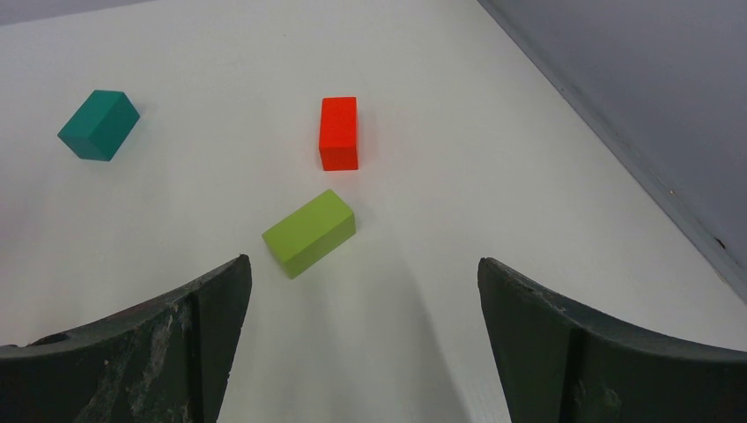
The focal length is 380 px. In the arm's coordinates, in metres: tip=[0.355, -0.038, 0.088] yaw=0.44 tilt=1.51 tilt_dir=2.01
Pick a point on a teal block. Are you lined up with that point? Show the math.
Teal block: at (94, 132)
Spot straight below the gripper: (371, 332)
Offset right in the image ≈ -0.196 m
Offset up in the image ≈ 0.134 m
Image right, in the arm's axes = (cos(yaw), sin(yaw)) = (cos(0.44), sin(0.44)) = (0.905, 0.426)
Image up, in the arm's axes = (-sin(yaw), cos(yaw)) = (-0.426, 0.905)
Move = offset right · image right + offset up · image up = -0.196 · (0.905, 0.426) + 0.134 · (-0.426, 0.905) = (-0.234, 0.038) m
New position = tip + move = (0.355, -0.038) + (-0.234, 0.038) = (0.121, 0.000) m
Length of the move = √((-0.234)² + 0.038²) = 0.237 m
Lined up (within 0.02 m)? 0.237 ≥ 0.02, so no
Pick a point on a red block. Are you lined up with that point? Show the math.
Red block: at (338, 132)
Spot straight below the gripper: (371, 332)
Offset right in the image ≈ -0.021 m
Offset up in the image ≈ 0.127 m
Image right, in the arm's axes = (cos(yaw), sin(yaw)) = (cos(0.44), sin(0.44)) = (0.905, 0.426)
Image up, in the arm's axes = (-sin(yaw), cos(yaw)) = (-0.426, 0.905)
Move = offset right · image right + offset up · image up = -0.021 · (0.905, 0.426) + 0.127 · (-0.426, 0.905) = (-0.073, 0.106) m
New position = tip + move = (0.355, -0.038) + (-0.073, 0.106) = (0.282, 0.068) m
Length of the move = √((-0.073)² + 0.106²) = 0.129 m
Lined up (within 0.02 m)? 0.129 ≥ 0.02, so no
